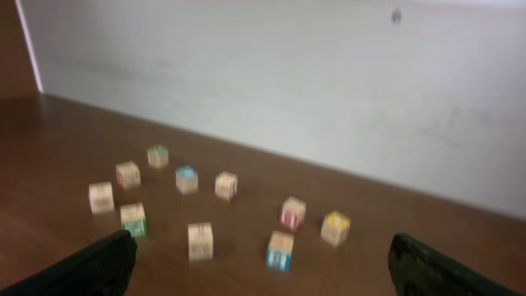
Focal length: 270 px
| the block seen at column 200, row 230 width, estimated | 3.0 cm. |
| the block seen at column 200, row 230 longest visible dimension | 4.5 cm. |
